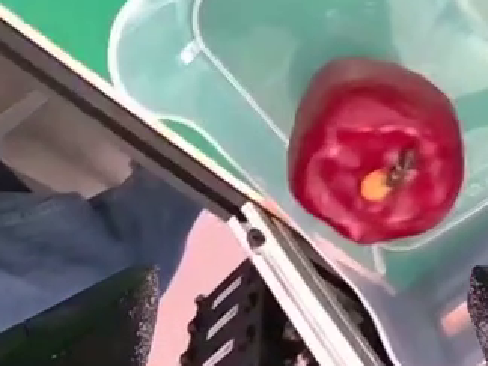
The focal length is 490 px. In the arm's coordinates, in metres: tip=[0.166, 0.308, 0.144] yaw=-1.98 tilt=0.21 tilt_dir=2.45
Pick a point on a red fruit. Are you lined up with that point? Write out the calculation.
Red fruit: at (377, 163)
Going straight down, the gripper lands at: (316, 156)
Offset right in the image ≈ 0.019 m
Offset up in the image ≈ 0.001 m
Image right, in the arm's axes = (cos(yaw), sin(yaw)) = (cos(-1.98), sin(-1.98)) = (-0.398, -0.917)
Image up, in the arm's axes = (-sin(yaw), cos(yaw)) = (0.917, -0.398)
Move = offset right * image right + offset up * image up = 0.019 * (-0.398, -0.917) + 0.001 * (0.917, -0.398) = (-0.007, -0.018) m
Target = tip + move = (0.166, 0.308) + (-0.007, -0.018) = (0.159, 0.290) m
Distance to move = sqrt((-0.007)^2 + (-0.018)^2) = 0.019 m
Lined up (within 0.02 m)? 0.019 < 0.02, so yes
